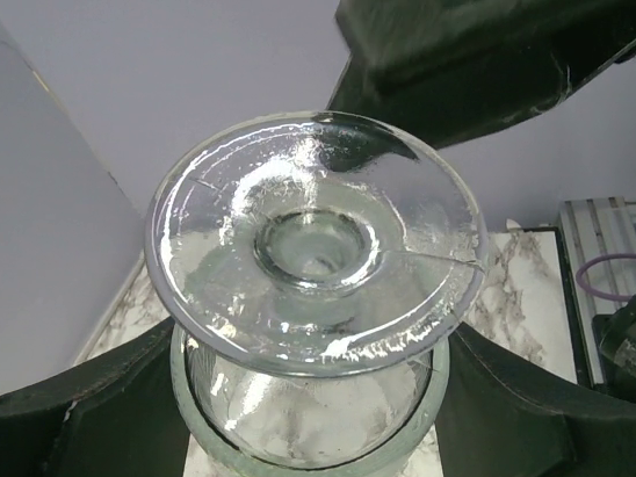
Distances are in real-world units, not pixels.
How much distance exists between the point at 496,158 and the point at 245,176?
633 mm

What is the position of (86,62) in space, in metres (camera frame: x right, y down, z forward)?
(-0.336, -0.255, 0.679)

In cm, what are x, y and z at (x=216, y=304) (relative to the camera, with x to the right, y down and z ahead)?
(-1.5, 1.0, 6.8)

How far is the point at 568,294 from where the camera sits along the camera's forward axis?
1.870 ft

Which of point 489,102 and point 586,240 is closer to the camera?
point 489,102

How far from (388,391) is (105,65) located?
724mm

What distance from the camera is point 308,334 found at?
0.066 m

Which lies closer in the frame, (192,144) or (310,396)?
(310,396)

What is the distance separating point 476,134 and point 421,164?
0.047 metres

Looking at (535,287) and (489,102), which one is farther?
(535,287)

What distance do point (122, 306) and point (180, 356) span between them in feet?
2.468

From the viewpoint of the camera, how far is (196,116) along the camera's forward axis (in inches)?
27.87

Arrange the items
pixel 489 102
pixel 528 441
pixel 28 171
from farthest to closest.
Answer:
pixel 28 171 > pixel 489 102 > pixel 528 441

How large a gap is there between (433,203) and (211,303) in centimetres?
4.0

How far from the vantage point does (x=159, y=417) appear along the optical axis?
107 mm

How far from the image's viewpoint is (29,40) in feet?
2.199

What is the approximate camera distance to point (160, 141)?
2.489ft

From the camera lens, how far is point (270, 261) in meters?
0.074

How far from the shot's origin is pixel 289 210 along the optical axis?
79mm

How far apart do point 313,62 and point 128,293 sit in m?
0.514

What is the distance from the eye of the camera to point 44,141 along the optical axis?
2.340ft

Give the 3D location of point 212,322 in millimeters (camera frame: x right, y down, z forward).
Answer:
(-15, 12, 66)

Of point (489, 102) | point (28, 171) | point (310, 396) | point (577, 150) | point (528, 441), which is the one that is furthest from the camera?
point (28, 171)
